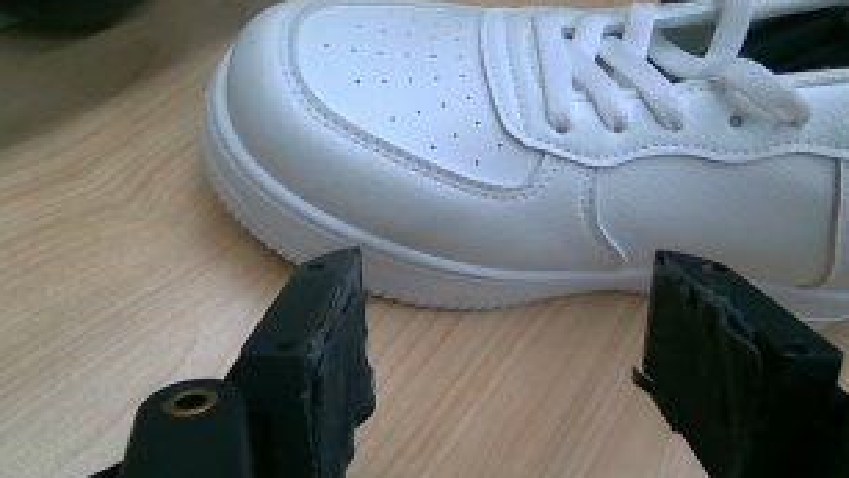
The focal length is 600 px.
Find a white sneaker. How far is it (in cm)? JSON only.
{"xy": [510, 145], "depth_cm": 16.2}
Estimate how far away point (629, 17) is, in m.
0.175
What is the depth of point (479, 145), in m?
0.161
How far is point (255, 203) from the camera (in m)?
0.168
